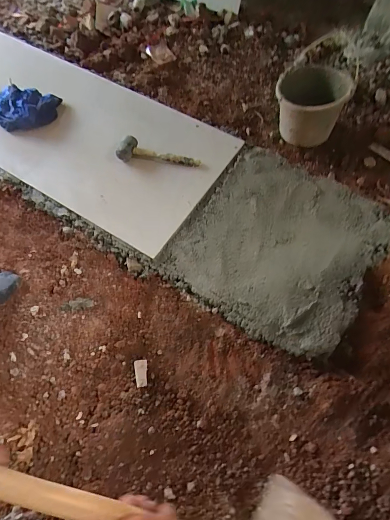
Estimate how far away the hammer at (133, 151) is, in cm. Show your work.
Edges: (123, 139), (199, 166)
Real size across the view: about 29.2 cm
Size in pixels = sqrt((199 - 123)^2 + (166 - 139)^2) = 81 px
Focal length: about 320 px
Depth = focal length * real size / size in pixels = 320 * 29.2 / 81 = 115.4 cm
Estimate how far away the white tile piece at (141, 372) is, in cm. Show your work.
Edges: (140, 359), (140, 388)
Real size across the view: about 7.8 cm
Size in pixels = 388 - 359 = 29 px
Depth = focal length * real size / size in pixels = 320 * 7.8 / 29 = 86.1 cm
